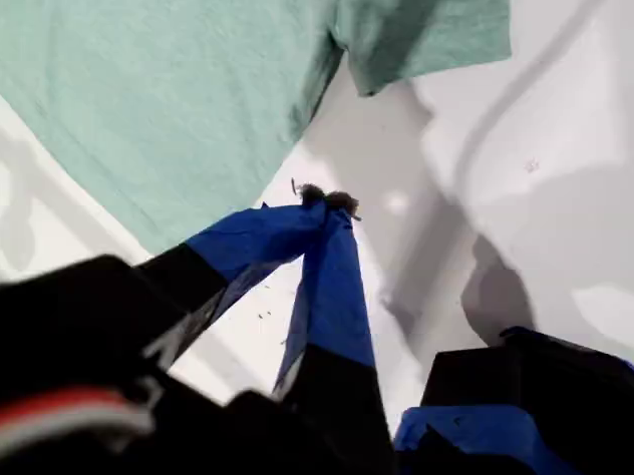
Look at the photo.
How big is the depth gap between pixel x=177, y=223 and pixel x=351, y=182? Answer: Around 0.056 m, I think.
How far off is pixel x=177, y=223 from pixel x=405, y=188? Answer: It's about 0.164 m.
the camera and pixel x=575, y=109 less than 0.55 m apart? Answer: yes
Please give distance of pixel x=351, y=182 from pixel x=595, y=272. Answer: Around 0.137 m, point to point.
